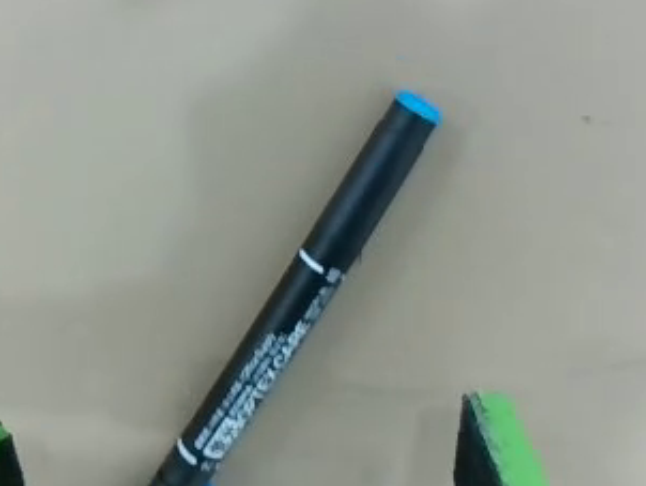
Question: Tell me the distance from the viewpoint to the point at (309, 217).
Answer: 14.6 cm

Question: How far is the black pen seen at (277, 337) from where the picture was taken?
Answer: 14.8 cm

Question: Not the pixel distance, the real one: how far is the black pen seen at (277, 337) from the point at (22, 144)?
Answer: 6.4 cm

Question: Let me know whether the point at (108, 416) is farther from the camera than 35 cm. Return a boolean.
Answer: false

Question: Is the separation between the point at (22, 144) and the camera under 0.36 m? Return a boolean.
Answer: true

